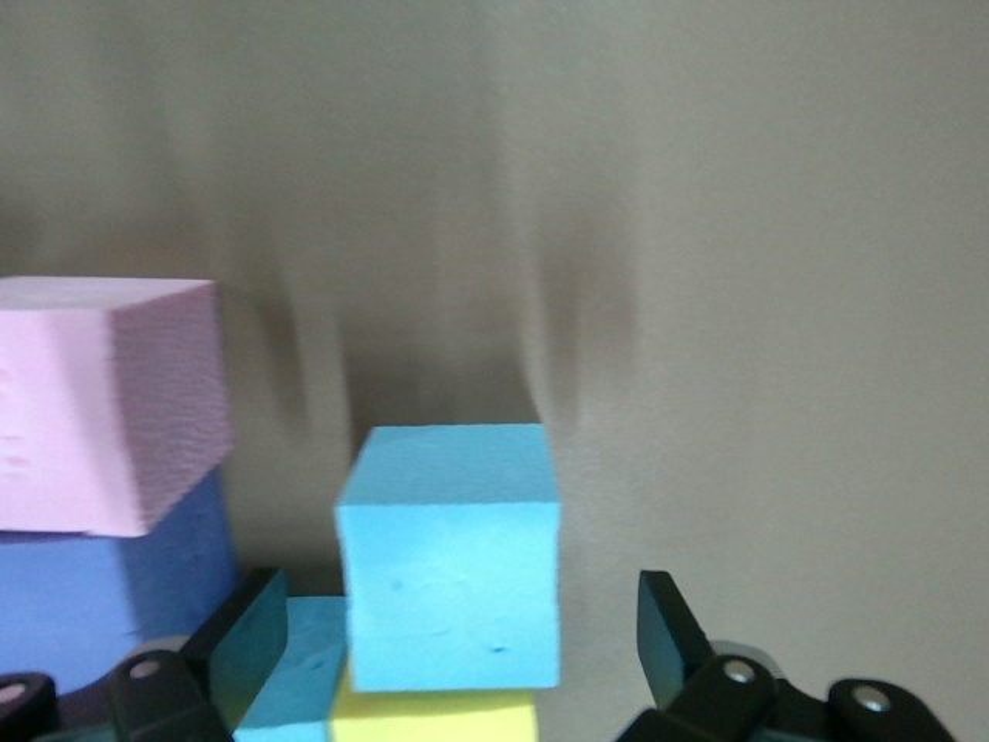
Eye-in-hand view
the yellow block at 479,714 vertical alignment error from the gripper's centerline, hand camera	3 centimeters down
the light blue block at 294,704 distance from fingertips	6 centimeters
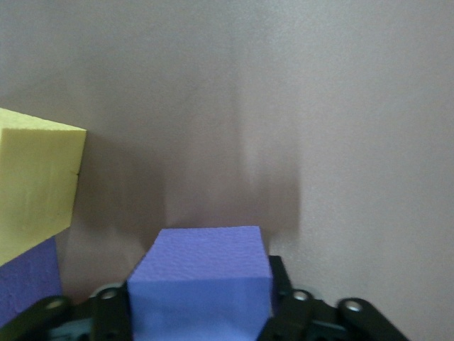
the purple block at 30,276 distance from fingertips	10 centimeters
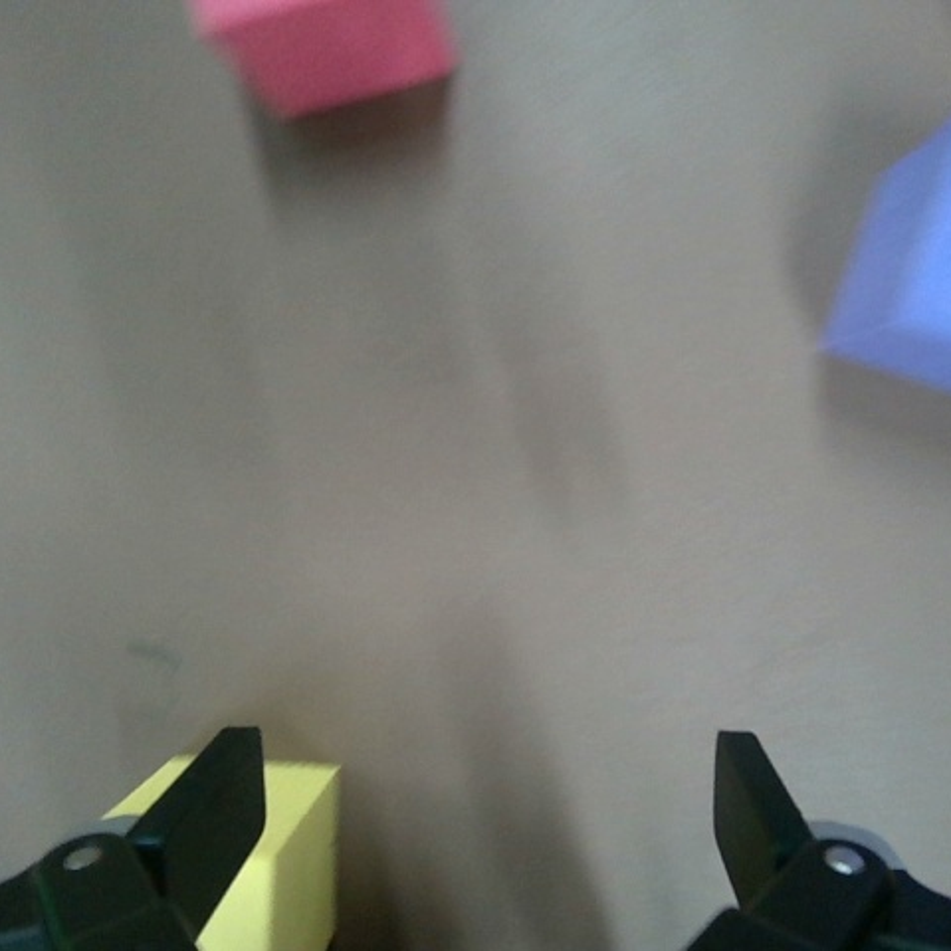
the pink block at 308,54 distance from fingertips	20 centimeters
